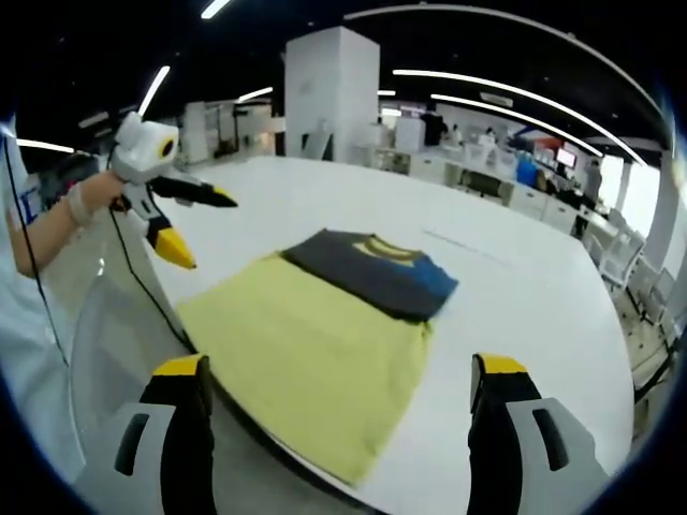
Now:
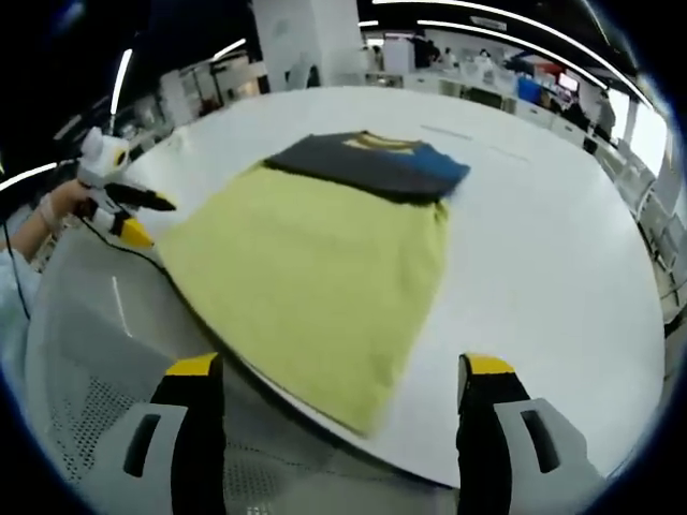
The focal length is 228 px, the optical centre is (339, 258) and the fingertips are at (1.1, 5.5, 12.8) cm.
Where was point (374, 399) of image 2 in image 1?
[361, 461]
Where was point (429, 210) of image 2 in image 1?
[418, 328]
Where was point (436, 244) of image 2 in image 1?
[420, 357]
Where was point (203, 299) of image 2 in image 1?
[224, 370]
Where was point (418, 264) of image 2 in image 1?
[403, 374]
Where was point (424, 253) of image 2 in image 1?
[409, 365]
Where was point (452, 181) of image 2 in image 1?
[441, 299]
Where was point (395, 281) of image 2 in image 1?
[383, 384]
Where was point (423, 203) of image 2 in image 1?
[414, 321]
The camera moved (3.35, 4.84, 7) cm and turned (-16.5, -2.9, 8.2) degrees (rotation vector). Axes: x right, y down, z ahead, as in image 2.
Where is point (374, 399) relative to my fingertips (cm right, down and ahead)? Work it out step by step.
Match in image 1: (361, 461)
Lens distortion: too large to triangulate
Depth ≈ 13.4 cm
Right of the camera ≈ 2.4 cm
Down from the camera ≈ 9.8 cm
From the fingertips = (right, down, depth) - fingertips = (2.4, 9.8, 13.4) - (1.1, 5.5, 12.8) = (1.3, 4.3, 0.6) cm
Between the fingers? no
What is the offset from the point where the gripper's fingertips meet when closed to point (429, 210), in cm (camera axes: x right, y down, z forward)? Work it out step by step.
Match in image 1: (418, 328)
Lens distortion: too large to triangulate
Depth ≈ 24.3 cm
Right of the camera ≈ 10.4 cm
Down from the camera ≈ -5.4 cm
From the fingertips = (right, down, depth) - fingertips = (10.4, -5.4, 24.3) - (1.1, 5.5, 12.8) = (9.3, -10.9, 11.5) cm
Between the fingers? no
